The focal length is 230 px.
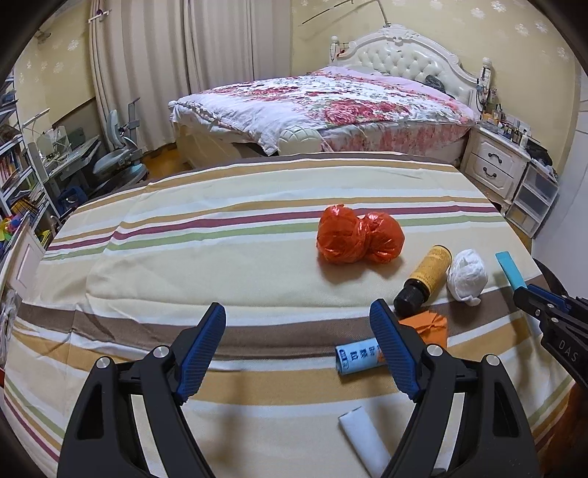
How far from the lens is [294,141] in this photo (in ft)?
1.35

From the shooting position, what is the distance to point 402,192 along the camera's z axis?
26.0 cm

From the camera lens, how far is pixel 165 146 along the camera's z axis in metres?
2.16

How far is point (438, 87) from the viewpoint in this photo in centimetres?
128.7

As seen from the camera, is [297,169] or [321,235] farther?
[297,169]

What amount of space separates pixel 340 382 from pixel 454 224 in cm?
21.3

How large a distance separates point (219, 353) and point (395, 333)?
116 millimetres

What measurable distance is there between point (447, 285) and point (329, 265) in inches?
4.33

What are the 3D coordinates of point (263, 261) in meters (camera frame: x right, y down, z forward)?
(-0.029, 0.012, 0.193)

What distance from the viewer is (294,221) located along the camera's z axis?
0.745 ft

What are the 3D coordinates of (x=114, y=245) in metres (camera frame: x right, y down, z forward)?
(-0.228, -0.002, 0.213)

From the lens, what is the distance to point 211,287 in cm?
17.6

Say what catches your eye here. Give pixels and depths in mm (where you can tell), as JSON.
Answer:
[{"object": "white roll", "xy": [364, 438]}, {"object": "blue tube", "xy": [358, 357], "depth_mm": 123}]

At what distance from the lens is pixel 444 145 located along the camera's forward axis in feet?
3.23

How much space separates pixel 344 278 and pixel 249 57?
302.0 cm

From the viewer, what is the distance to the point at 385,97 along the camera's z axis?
0.83 m

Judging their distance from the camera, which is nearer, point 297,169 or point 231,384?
point 231,384

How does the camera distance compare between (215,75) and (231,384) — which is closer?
(231,384)
